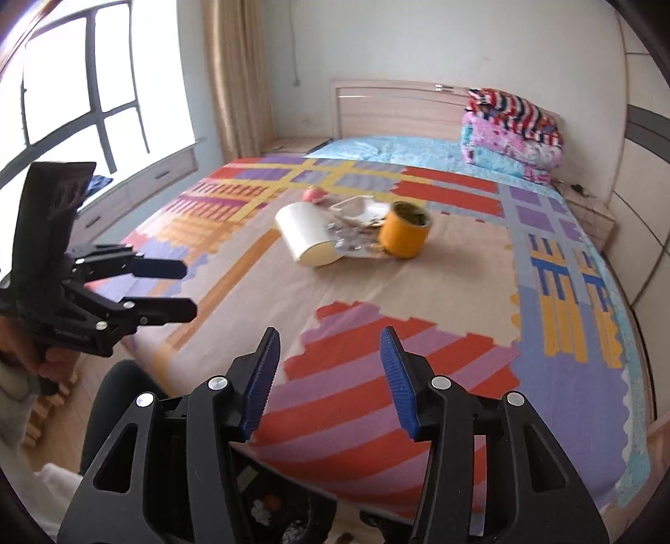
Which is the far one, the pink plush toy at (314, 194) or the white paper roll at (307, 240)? the pink plush toy
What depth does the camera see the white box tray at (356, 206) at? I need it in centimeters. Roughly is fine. 30 centimeters
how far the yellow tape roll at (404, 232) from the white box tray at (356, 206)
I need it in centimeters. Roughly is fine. 10 centimeters
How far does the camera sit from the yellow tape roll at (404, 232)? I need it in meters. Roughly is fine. 0.22 meters
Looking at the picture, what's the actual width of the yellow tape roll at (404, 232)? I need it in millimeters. 43 millimeters
